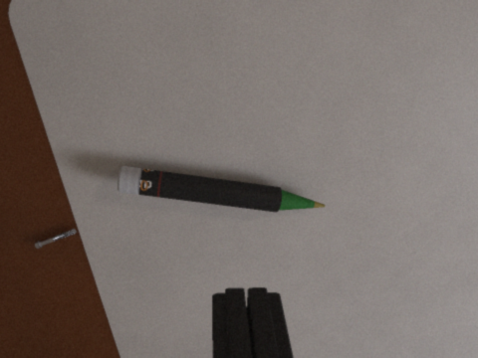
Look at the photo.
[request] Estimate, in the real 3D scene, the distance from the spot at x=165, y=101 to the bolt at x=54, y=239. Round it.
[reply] The bolt at x=54, y=239 lies at a distance from the spot at x=165, y=101 of about 11 cm.
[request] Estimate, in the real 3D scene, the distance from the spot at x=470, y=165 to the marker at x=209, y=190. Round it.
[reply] The marker at x=209, y=190 lies at a distance from the spot at x=470, y=165 of about 14 cm.
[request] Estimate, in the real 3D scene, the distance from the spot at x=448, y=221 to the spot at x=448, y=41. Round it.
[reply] The spot at x=448, y=41 lies at a distance from the spot at x=448, y=221 of about 11 cm.
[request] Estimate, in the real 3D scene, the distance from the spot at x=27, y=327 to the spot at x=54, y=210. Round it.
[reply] The spot at x=54, y=210 lies at a distance from the spot at x=27, y=327 of about 12 cm.
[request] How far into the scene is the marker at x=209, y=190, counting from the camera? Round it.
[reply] Seen from the camera, the marker at x=209, y=190 lies at a depth of 19 cm.
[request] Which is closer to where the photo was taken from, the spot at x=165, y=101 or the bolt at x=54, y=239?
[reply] For the spot at x=165, y=101 versus the bolt at x=54, y=239, closer to the camera is the spot at x=165, y=101.
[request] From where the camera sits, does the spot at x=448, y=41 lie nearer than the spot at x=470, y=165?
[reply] Yes.
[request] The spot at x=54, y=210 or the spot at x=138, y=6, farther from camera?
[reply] Between the spot at x=54, y=210 and the spot at x=138, y=6, the greater distance from the camera belongs to the spot at x=54, y=210.
